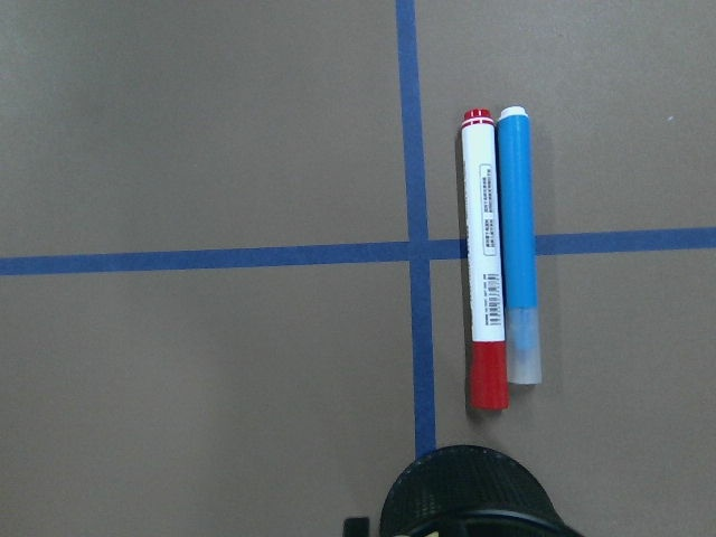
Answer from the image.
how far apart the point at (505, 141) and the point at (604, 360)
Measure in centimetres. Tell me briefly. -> Measured point to point, the point at (505, 141) and the point at (604, 360) are 11.6 cm apart.
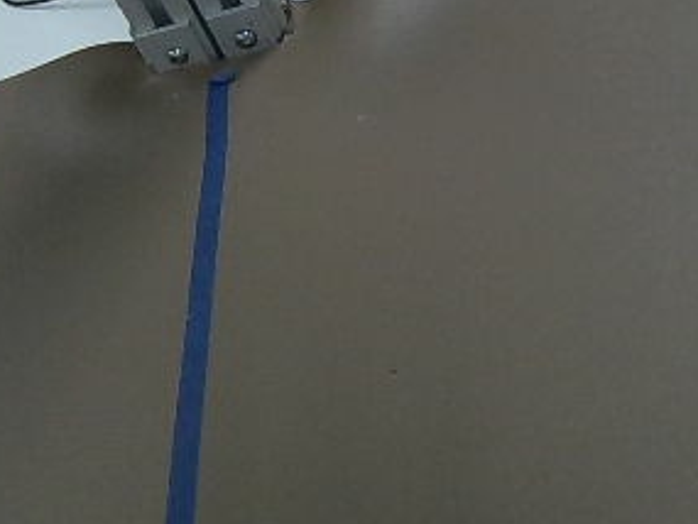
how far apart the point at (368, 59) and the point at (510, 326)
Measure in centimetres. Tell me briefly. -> Measured point to point, the point at (368, 59) and the point at (510, 326) are 16.1 cm apart.
